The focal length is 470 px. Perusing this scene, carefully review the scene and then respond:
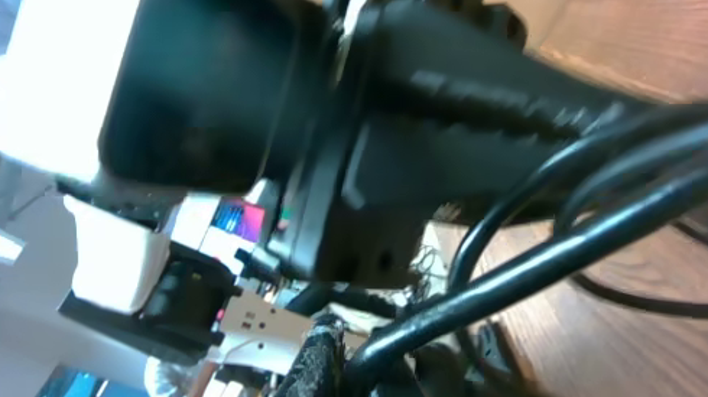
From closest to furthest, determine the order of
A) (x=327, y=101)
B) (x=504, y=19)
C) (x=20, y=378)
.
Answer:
(x=327, y=101), (x=504, y=19), (x=20, y=378)

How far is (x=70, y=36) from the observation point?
0.07 m

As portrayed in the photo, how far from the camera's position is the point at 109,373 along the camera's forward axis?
14.446 ft

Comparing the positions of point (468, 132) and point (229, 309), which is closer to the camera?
point (468, 132)

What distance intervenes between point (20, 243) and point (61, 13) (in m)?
4.77

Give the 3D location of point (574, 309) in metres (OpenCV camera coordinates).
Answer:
(0.251, 0.126, 0.533)

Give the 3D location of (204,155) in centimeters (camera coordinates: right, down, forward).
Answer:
(-2.6, -0.8, 8.1)

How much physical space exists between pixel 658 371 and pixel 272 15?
0.47m

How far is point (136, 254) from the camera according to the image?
0.33 metres

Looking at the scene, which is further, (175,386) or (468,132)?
(175,386)

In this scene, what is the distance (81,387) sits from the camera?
13.975 ft

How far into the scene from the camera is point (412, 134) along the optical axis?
10.5cm

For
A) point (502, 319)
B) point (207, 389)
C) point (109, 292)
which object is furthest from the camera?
point (207, 389)

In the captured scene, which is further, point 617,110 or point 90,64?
point 617,110

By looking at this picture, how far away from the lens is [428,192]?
104 mm

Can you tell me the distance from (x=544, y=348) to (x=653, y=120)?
53.2cm

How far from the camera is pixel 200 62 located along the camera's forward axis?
0.07 m

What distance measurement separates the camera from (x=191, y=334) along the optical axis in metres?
0.41

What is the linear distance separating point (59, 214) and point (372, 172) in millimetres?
4559

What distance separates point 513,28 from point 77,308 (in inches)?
15.46

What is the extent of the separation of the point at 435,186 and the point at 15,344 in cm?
523.5

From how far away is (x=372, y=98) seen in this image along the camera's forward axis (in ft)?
0.36

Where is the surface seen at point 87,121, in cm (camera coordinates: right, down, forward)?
(-3.6, -1.0, 6.3)
